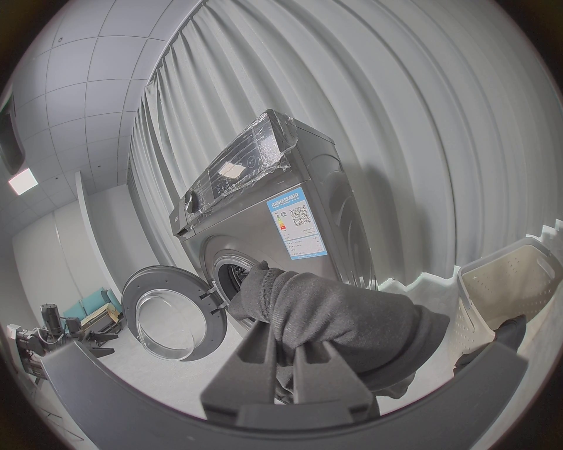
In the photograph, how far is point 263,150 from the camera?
20.5 cm

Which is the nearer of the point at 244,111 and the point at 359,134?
the point at 359,134

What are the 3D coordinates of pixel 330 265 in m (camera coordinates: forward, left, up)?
(0.229, -0.076, -0.065)

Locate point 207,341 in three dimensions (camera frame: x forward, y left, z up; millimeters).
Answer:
(496, 308, -486)

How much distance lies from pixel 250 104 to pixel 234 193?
861mm

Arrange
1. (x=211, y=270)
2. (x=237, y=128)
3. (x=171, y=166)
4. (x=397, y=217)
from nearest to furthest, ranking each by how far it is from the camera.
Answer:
(x=211, y=270) → (x=397, y=217) → (x=237, y=128) → (x=171, y=166)

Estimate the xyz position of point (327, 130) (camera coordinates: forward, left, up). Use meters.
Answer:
(0.620, -0.209, 0.434)

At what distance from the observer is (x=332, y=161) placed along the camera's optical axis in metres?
0.385

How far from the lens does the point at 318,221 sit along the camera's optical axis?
215mm

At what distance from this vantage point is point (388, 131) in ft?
1.712

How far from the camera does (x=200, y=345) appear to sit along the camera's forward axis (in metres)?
0.485

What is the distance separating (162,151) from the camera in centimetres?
121.0

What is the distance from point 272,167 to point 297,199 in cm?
5.8

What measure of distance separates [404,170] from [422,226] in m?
0.295

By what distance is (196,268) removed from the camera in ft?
1.789

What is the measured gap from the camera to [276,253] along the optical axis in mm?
278

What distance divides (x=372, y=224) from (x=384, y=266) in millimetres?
270

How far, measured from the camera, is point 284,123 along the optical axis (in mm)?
200

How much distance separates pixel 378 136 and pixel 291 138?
55.7 cm

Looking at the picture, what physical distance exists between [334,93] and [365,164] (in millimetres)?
369

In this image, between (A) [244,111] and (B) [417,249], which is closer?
(B) [417,249]

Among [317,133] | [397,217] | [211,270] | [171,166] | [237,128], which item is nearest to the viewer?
[317,133]

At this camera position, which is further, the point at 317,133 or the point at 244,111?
the point at 244,111
